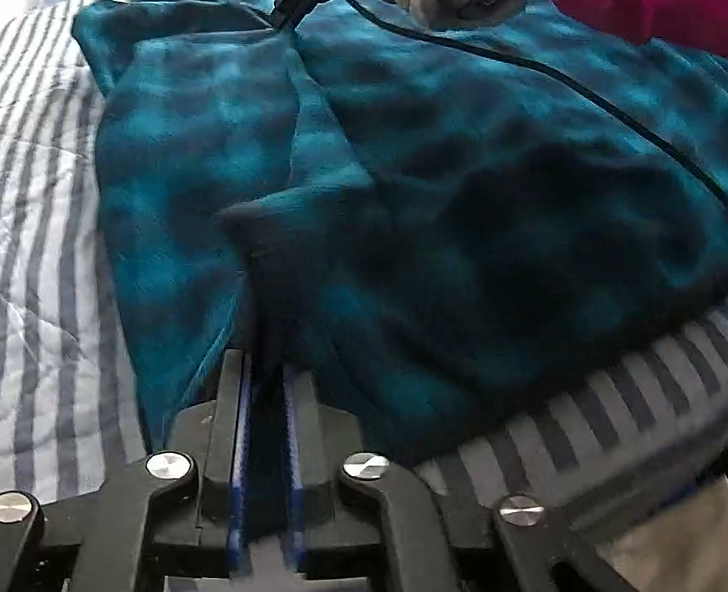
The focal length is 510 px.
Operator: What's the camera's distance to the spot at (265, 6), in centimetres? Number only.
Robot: 41.8
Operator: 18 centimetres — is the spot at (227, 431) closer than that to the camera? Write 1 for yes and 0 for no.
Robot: 1
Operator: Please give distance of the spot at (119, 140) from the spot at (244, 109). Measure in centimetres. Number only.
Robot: 8.0
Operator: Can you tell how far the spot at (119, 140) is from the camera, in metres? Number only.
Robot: 0.267
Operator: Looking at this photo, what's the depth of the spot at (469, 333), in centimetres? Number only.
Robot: 21.2
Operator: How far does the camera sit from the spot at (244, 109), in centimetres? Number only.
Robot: 28.7
